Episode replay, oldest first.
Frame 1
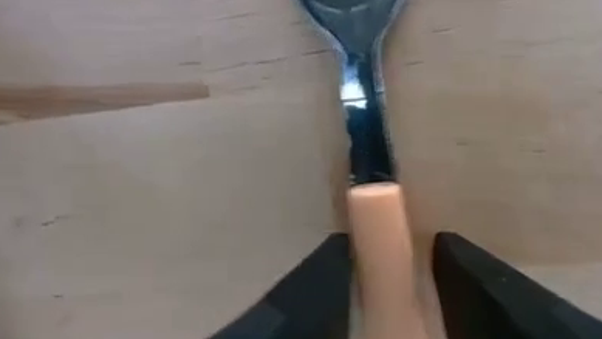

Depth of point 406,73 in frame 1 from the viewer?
97 mm
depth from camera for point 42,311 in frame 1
142 mm
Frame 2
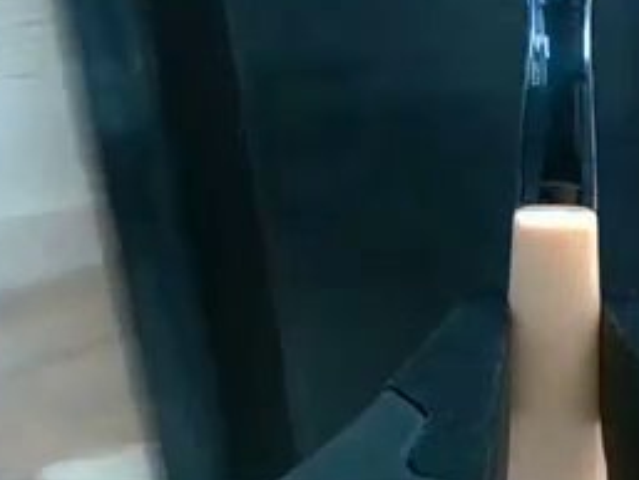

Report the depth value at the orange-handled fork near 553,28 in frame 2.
89 mm
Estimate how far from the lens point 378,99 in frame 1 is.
98 mm
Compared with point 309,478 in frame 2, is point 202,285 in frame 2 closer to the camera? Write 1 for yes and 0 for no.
0
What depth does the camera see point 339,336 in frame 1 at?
80 mm
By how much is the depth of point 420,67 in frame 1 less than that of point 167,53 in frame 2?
29 mm
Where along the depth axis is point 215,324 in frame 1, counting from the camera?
129 mm
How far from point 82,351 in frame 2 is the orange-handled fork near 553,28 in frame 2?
102 mm
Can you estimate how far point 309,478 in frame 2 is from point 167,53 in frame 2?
82 mm
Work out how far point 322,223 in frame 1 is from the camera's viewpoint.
112 mm
